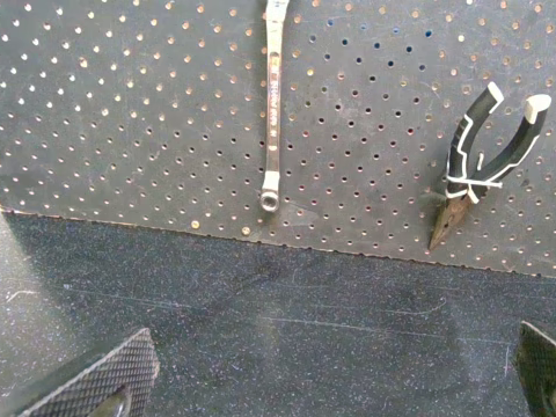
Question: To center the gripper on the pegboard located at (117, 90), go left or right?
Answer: left

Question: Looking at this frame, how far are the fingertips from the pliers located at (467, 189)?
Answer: 24.9 cm

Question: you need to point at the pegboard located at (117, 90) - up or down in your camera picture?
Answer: up

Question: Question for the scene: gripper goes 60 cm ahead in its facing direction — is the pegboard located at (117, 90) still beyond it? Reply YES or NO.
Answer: NO

